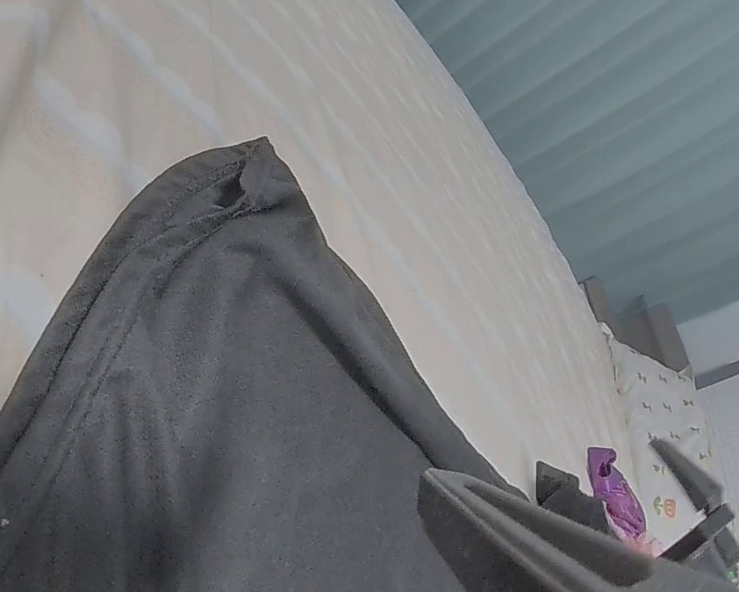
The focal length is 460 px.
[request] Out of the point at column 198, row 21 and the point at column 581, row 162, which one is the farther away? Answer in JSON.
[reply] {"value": "point at column 581, row 162"}
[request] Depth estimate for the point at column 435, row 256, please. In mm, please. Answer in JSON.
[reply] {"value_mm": 439}
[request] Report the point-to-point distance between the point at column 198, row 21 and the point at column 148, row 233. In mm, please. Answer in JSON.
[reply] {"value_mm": 192}
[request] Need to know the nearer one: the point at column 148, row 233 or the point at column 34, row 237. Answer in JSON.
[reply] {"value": "point at column 34, row 237"}
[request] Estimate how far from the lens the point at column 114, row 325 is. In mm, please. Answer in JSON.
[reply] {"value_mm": 139}
